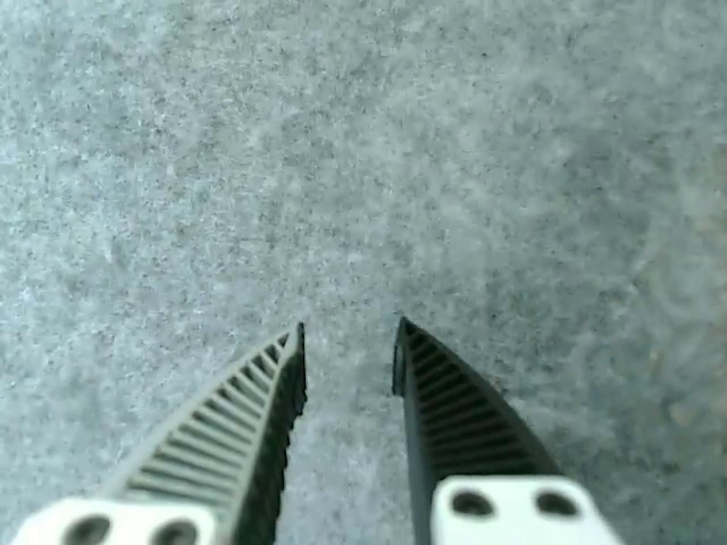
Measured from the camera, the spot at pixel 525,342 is 16 cm away.
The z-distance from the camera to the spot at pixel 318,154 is 16 cm.
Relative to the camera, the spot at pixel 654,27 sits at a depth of 16 cm.
